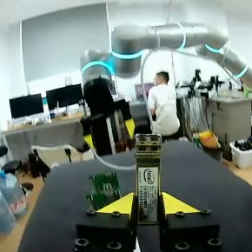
Say which is more distant from the camera: the spot at pixel (43, 170) or the optical module at (148, 182).
The spot at pixel (43, 170).
Can you tell me which is farther away, the spot at pixel (245, 12) or the spot at pixel (106, 132)?
The spot at pixel (245, 12).
At what distance from the camera does the spot at pixel (71, 49) appear?
2.93 m.
Verify: the spot at pixel (62, 15) has smaller depth from the camera than the spot at pixel (177, 162). Write 1 for yes and 0 for no.
0
Could you estimate how far the spot at pixel (251, 9) is from the camera?
2.75 m.
Please estimate how far the spot at pixel (177, 162) lies from the optical module at (148, 182).
0.62 m.
how far is the spot at pixel (71, 49) from the spot at pixel (43, 170) in real life
2.16 m.
